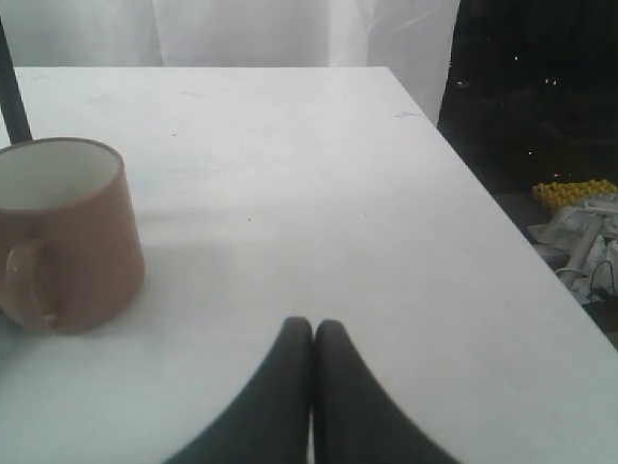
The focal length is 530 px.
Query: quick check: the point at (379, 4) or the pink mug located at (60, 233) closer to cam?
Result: The pink mug located at (60, 233).
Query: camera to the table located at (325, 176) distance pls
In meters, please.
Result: 0.508 m.
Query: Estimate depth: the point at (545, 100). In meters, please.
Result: 2.347 m.
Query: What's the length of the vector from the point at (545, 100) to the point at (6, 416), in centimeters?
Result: 248.7 cm.
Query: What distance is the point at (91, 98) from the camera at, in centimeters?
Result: 62.8 cm.
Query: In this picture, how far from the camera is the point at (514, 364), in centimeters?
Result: 33.2 cm.
